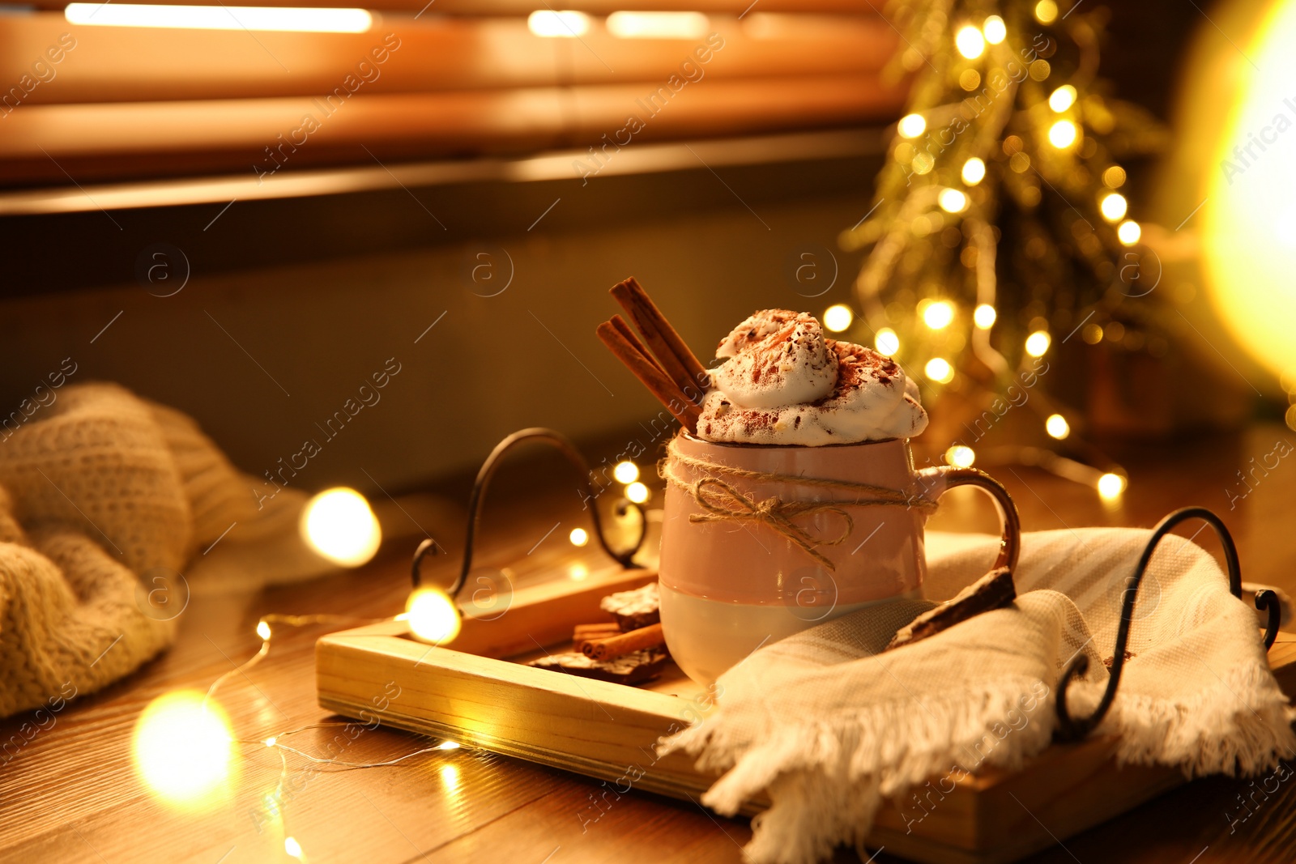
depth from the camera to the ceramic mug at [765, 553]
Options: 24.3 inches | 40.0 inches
24.3 inches
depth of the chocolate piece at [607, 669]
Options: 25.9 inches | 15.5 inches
25.9 inches
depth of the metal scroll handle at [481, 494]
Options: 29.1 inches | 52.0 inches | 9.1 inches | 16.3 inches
29.1 inches
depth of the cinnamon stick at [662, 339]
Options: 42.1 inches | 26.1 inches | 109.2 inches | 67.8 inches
26.1 inches
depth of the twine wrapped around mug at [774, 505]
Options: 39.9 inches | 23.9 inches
23.9 inches
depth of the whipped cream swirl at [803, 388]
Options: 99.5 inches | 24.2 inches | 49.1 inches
24.2 inches
